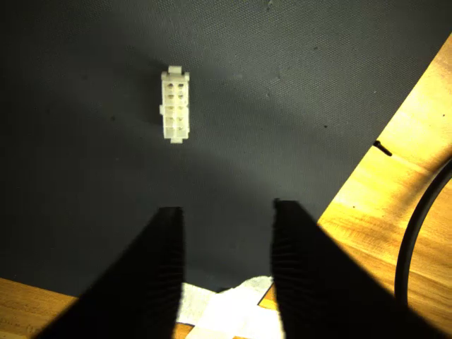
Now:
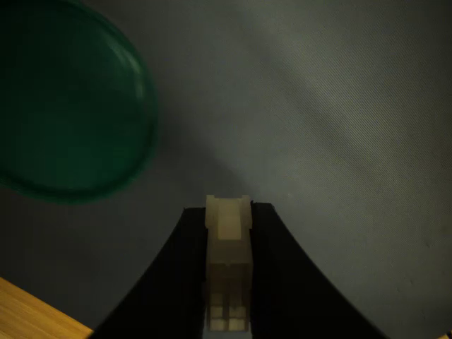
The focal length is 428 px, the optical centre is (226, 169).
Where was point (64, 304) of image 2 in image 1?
out of view
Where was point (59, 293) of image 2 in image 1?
out of view
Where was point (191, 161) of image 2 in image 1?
out of view
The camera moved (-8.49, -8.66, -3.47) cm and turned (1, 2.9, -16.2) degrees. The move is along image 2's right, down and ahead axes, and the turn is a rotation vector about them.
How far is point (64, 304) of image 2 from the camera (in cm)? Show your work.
Same point in image 1: out of view, so can't triangulate
Depth: about 22.4 cm
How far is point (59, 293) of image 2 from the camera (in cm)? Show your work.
Same point in image 1: out of view, so can't triangulate
Depth: about 22.0 cm
